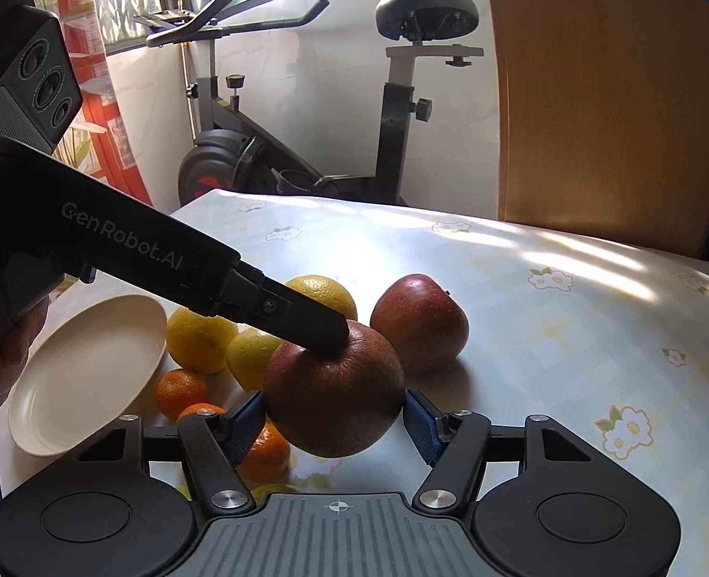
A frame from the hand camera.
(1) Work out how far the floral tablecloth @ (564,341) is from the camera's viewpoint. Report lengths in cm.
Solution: 23.3 cm
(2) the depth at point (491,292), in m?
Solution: 0.293 m
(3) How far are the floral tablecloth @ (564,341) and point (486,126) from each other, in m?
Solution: 0.873 m
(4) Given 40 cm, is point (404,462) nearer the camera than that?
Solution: yes
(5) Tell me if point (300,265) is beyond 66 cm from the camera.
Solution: no
